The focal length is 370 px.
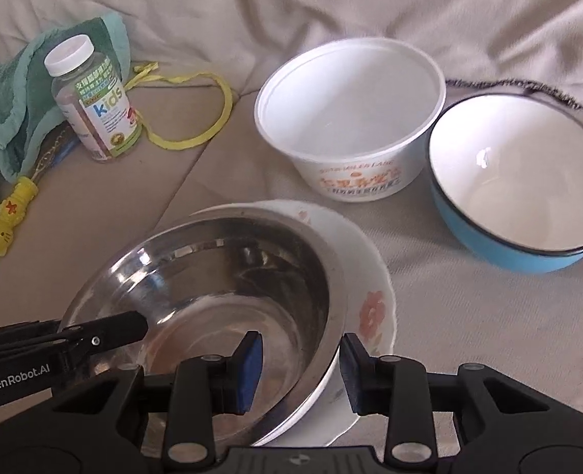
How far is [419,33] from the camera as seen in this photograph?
0.378m

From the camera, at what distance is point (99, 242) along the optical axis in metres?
0.383

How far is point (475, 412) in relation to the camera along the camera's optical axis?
0.066 metres

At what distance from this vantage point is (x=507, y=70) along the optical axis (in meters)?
0.344

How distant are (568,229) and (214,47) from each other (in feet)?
1.675

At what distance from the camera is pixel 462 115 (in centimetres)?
24.8

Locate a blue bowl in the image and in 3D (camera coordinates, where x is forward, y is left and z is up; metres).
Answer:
(524, 182), at (0.264, -0.187, 0.046)

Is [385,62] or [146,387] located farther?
[385,62]

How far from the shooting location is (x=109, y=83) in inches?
14.94

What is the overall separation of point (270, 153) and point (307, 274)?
23.0 cm

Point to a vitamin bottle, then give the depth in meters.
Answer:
(96, 101), 0.374 meters

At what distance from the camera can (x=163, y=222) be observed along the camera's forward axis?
1.244ft

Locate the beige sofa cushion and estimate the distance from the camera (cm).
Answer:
[472,340], 22.6 cm

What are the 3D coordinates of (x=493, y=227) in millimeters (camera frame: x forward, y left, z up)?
(263, -154, 9)

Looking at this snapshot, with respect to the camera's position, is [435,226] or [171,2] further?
[171,2]

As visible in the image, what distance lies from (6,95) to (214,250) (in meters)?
0.521

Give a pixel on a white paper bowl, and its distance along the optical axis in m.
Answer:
(353, 121), 0.355 m

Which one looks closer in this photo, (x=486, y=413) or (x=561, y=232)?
(x=486, y=413)

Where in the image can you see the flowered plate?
[370,310]

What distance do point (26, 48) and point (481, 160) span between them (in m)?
0.635

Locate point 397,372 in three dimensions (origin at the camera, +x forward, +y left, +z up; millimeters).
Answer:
(85, -25, -32)

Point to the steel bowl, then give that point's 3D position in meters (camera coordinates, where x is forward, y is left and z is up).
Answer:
[212, 294], at (0.204, 0.044, -0.031)

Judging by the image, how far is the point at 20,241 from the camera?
407 millimetres
